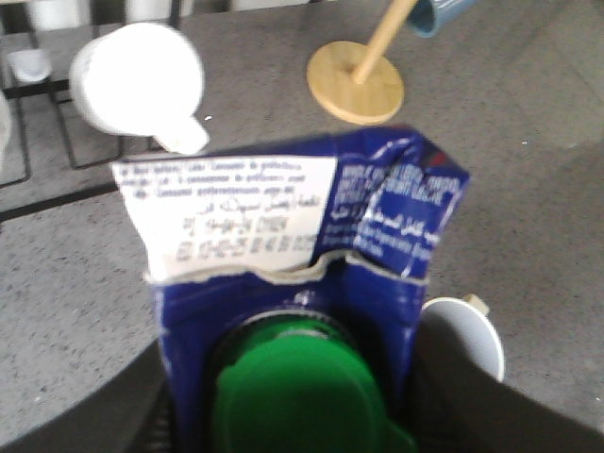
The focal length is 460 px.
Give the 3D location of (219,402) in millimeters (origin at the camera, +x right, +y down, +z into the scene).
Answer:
(-13, 32, 75)

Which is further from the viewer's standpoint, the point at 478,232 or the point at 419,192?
the point at 478,232

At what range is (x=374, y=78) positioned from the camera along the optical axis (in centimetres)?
62.1

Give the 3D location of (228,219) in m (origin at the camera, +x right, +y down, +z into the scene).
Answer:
(-0.012, 0.002, 0.073)

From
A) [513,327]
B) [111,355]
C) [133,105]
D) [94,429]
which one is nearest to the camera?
[94,429]

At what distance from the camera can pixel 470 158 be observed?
1.994ft

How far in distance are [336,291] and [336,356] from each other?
1.4 cm

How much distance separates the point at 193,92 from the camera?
35.2cm

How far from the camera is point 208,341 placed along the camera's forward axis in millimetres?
80

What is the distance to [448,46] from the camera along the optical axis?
706 millimetres

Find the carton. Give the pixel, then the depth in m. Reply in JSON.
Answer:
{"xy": [302, 237], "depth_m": 0.080}

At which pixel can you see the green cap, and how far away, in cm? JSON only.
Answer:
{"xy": [297, 391], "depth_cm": 7.6}

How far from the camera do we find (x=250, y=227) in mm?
75

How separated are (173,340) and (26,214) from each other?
1.327 feet

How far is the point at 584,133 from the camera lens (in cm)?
69.3

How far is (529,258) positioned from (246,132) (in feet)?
1.193

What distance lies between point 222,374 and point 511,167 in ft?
2.033

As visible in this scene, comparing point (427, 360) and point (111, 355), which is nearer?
point (427, 360)

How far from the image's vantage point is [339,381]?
76mm
